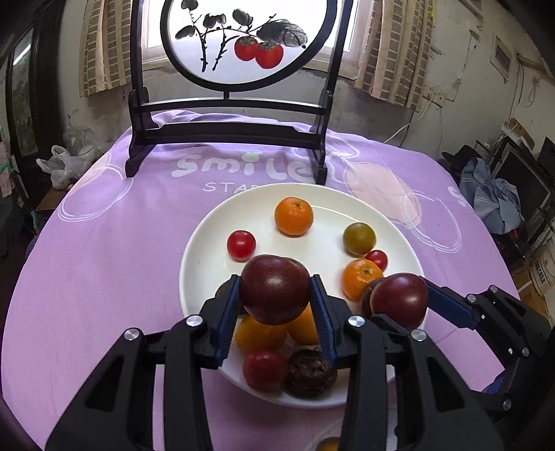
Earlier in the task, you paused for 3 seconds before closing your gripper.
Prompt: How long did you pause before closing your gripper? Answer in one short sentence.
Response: I paused for 3 seconds.

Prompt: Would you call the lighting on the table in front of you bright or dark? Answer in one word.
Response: Bright

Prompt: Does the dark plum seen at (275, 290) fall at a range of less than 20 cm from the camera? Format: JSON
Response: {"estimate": true}

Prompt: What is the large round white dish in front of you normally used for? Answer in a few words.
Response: Holding or serving food

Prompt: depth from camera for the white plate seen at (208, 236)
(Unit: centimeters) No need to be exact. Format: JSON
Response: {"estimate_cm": 22}

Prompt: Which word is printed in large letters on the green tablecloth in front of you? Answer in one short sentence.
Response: The tablecloth is purple, not green, and the large word on it appears to be "Smile".

